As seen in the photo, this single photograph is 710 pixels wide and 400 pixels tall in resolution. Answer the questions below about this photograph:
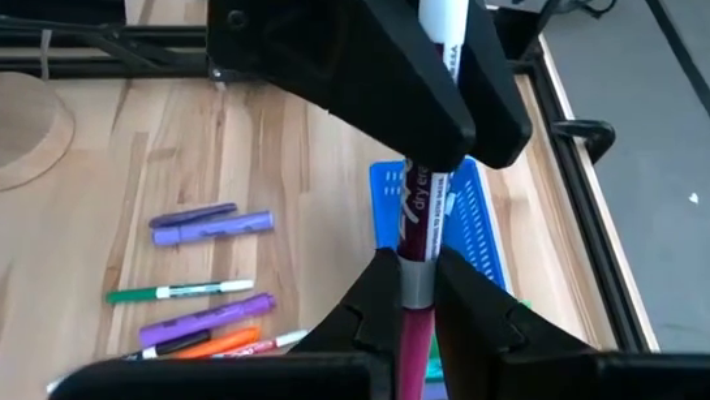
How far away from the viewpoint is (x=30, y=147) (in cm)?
45.8

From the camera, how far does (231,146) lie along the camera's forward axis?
0.504 meters

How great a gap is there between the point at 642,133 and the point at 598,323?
1526 mm

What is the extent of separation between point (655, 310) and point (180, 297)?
1430mm

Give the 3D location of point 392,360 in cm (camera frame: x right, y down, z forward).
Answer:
(0.6, 2.3, 6.1)

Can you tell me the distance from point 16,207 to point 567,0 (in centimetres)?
199.4

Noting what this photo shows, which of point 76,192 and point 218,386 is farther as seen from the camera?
point 76,192

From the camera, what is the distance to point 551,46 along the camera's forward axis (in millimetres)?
1792

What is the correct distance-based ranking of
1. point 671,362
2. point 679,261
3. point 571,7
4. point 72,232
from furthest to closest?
point 571,7 → point 679,261 → point 72,232 → point 671,362

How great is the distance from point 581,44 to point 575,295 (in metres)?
1.775

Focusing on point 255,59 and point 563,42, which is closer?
point 255,59

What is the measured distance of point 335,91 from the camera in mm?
98

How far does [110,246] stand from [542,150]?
1.661 ft

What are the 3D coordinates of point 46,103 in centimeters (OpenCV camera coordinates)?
(-34.3, -10.7, 48.2)

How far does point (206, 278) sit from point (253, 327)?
7.3 cm

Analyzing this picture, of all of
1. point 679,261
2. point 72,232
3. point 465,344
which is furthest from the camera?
point 679,261

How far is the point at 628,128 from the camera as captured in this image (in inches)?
63.28

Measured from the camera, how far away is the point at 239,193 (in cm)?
47.8

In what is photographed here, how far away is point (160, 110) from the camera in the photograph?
1.720ft

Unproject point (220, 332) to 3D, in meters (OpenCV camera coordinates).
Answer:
(-0.127, 0.126, 0.409)

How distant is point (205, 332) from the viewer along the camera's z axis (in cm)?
40.2

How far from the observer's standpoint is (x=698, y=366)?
3.4 cm
